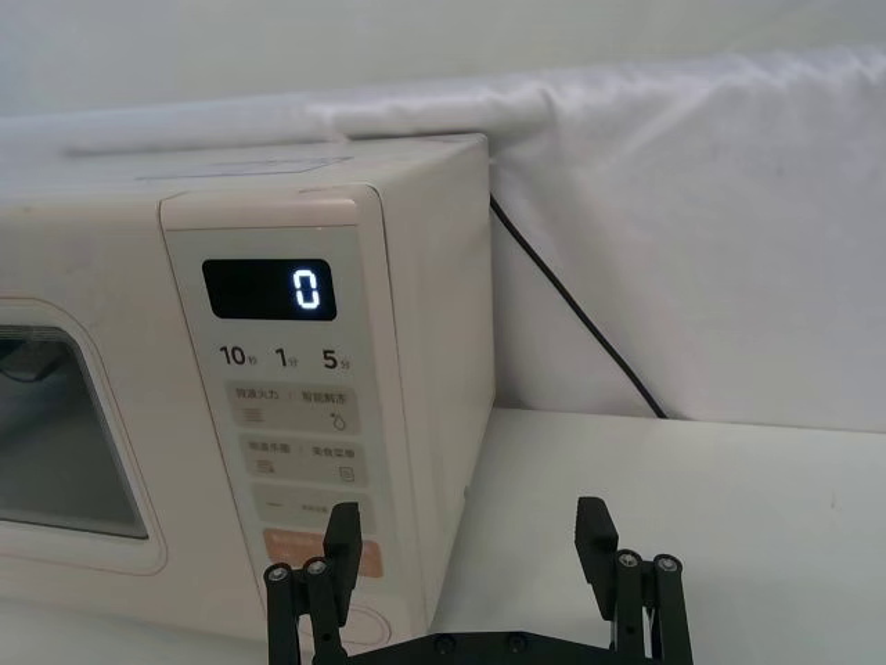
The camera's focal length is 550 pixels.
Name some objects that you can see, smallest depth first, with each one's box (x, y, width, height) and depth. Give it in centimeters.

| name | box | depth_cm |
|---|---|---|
| white microwave oven | [0, 136, 494, 512] | 22.3 |
| white fabric curtain | [0, 48, 886, 383] | 41.3 |

